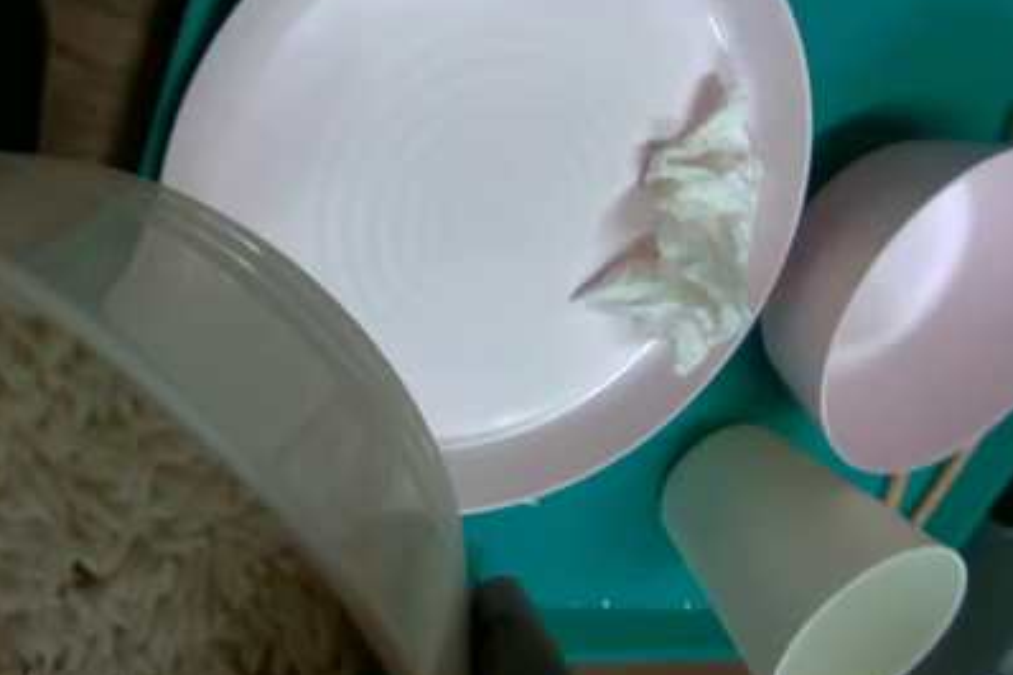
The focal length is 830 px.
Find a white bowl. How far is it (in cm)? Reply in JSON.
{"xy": [940, 276], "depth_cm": 31.9}
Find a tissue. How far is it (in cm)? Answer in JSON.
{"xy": [675, 289], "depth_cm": 24.2}
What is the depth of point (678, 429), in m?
0.313
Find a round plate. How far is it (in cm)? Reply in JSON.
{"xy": [482, 34], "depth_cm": 20.8}
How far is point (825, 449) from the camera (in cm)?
35.4
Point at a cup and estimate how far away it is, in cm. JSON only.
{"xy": [833, 584], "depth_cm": 24.6}
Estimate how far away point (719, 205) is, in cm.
24.5
